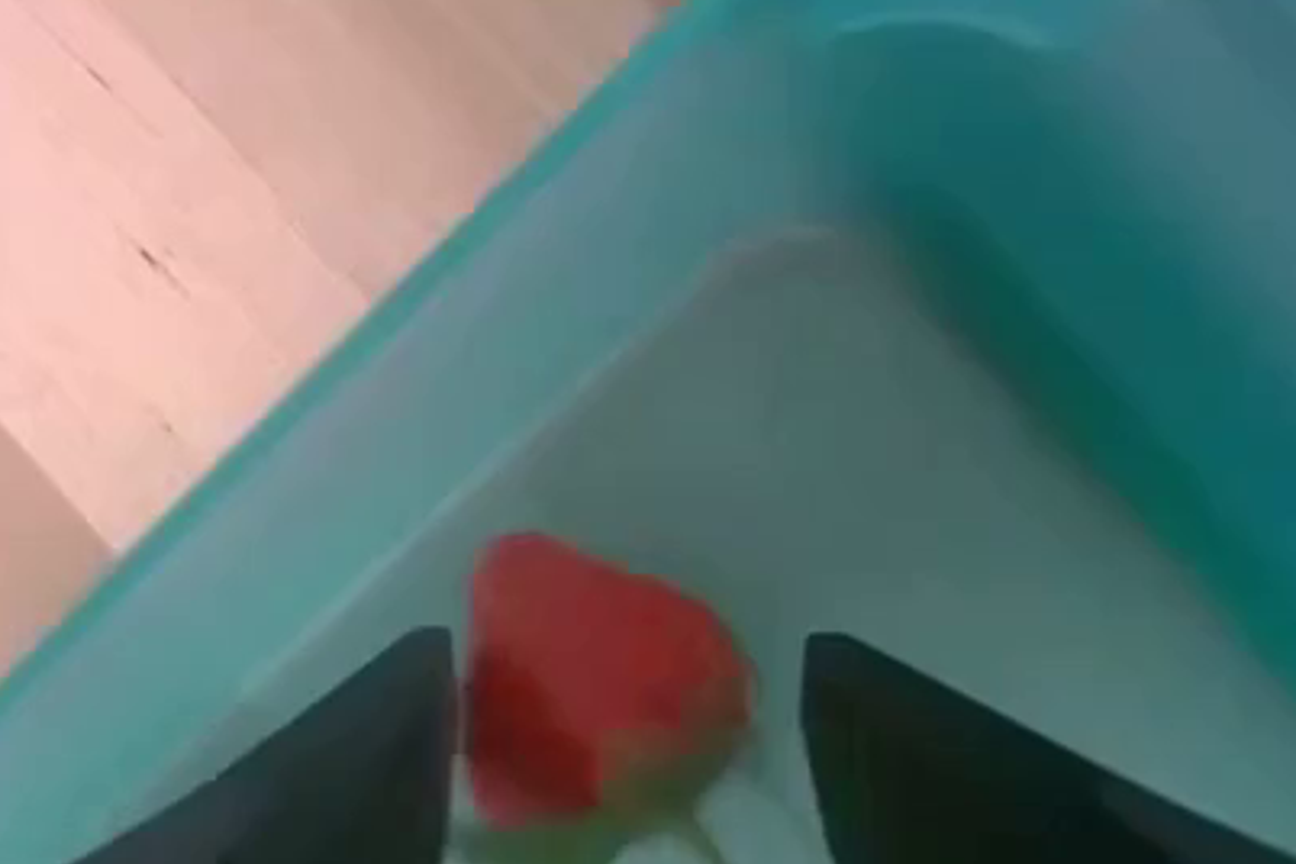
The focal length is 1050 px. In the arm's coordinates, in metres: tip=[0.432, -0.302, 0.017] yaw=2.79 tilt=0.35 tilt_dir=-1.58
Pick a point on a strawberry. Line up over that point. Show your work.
Strawberry: pixel (607, 707)
Spot straight below the gripper: (626, 687)
Error right in the picture ≈ -0.002 m
Error up in the picture ≈ -0.003 m
Picture right, in the arm's axes = (cos(yaw), sin(yaw)) = (cos(2.79), sin(2.79)) = (-0.939, 0.344)
Picture up, in the arm's axes = (-sin(yaw), cos(yaw)) = (-0.344, -0.939)
Move = error right × picture right + error up × picture up = -0.002 × (-0.939, 0.344) + (-0.003) × (-0.344, -0.939) = (0.003, 0.002) m
Target = tip + move = (0.432, -0.302) + (0.003, 0.002) = (0.435, -0.300) m
Distance to move = √(0.003² + 0.002²) = 0.004 m
Already lined up (within 0.02 m)? 0.004 < 0.02, so yes
